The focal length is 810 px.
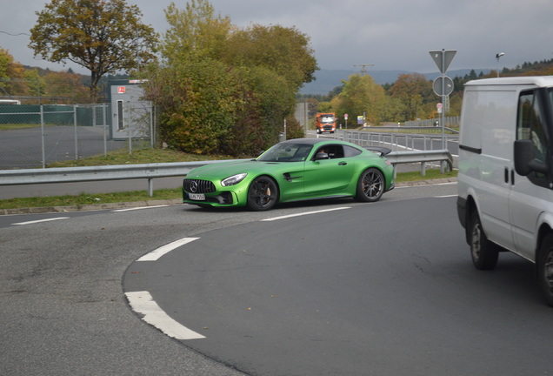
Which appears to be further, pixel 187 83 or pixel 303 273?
pixel 187 83

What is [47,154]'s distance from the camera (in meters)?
29.9

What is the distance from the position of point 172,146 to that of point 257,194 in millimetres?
17794

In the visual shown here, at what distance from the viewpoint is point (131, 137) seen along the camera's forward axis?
3203 centimetres

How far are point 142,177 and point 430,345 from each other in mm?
13076

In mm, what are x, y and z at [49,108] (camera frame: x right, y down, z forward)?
(-14348, -5020, 50906)

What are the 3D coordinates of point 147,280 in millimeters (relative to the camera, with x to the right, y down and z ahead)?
(-1317, 944, 8227)

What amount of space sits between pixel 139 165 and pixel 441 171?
10.3 m

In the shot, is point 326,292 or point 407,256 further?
point 407,256

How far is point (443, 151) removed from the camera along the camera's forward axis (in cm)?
2361

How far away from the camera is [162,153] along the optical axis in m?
30.3

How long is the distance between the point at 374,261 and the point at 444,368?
14.1ft

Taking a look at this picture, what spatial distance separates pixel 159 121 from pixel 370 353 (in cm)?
2752

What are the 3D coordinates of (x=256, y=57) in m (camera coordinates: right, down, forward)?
(-1.47, -9.33, 57.88)

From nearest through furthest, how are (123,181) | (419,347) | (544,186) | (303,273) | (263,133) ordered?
(419,347)
(544,186)
(303,273)
(123,181)
(263,133)

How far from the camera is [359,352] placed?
5441 mm

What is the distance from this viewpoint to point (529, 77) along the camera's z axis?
724 cm

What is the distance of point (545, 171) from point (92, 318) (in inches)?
153

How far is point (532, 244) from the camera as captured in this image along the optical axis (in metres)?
6.99

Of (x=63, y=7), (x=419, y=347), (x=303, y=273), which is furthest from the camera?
(x=63, y=7)

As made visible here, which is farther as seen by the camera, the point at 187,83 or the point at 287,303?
the point at 187,83

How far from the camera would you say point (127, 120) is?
1197 inches

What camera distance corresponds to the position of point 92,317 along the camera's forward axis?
6590mm
